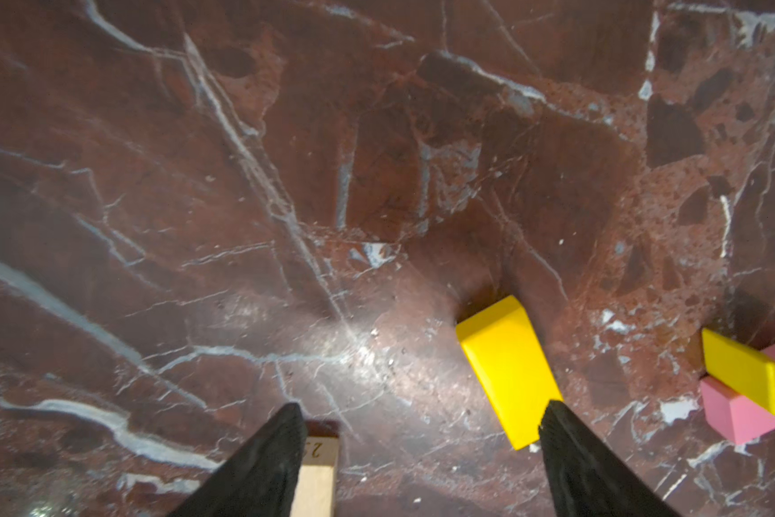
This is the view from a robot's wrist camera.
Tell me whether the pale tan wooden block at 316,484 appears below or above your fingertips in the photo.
Below
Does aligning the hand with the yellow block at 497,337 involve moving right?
Yes
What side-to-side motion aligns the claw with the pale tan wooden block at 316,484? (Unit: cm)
Left: 4.6 cm
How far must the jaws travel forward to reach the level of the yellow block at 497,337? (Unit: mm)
30 mm
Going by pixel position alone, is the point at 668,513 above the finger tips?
No
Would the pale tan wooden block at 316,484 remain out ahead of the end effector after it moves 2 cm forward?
No
